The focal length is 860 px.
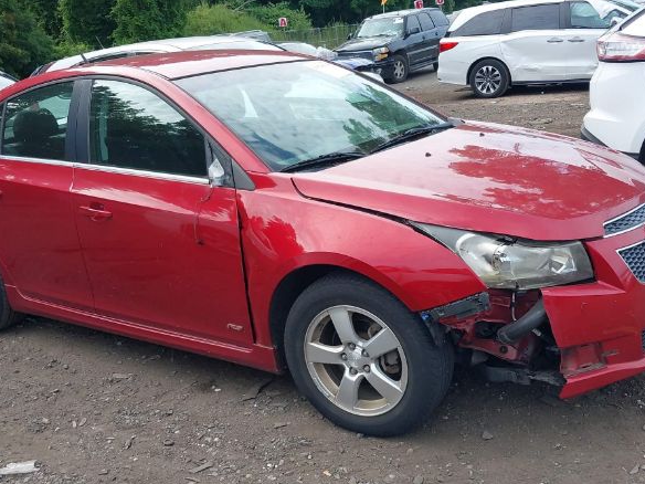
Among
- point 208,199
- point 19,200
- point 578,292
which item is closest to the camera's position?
point 578,292

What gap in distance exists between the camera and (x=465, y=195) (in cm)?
361

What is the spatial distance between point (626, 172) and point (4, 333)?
395cm

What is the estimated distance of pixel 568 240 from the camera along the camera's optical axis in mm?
3398

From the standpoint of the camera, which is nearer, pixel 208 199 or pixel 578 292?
pixel 578 292

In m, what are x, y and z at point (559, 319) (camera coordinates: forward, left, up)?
(3.35, -0.93, -0.31)

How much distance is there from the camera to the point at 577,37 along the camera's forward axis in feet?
48.5

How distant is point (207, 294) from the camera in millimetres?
4154

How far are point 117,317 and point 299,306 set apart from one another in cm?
135

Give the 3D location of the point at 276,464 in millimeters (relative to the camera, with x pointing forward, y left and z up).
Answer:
(3712, 198, -961)

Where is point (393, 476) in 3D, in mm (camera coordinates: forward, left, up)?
(3522, -293, -965)

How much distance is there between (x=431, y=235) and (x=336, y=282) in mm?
468

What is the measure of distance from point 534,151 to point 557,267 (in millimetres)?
1026

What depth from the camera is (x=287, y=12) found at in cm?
4598

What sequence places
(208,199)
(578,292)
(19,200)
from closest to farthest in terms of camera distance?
(578,292) < (208,199) < (19,200)

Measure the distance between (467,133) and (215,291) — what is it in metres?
1.62

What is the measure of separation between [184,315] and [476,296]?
5.25 feet

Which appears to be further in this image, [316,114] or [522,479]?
[316,114]

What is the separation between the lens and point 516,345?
3.53 m

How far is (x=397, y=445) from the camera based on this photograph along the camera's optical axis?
3733mm

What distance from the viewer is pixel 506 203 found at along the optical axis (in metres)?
3.53

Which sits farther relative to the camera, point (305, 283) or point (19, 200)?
point (19, 200)

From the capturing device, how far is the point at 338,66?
5.24 meters
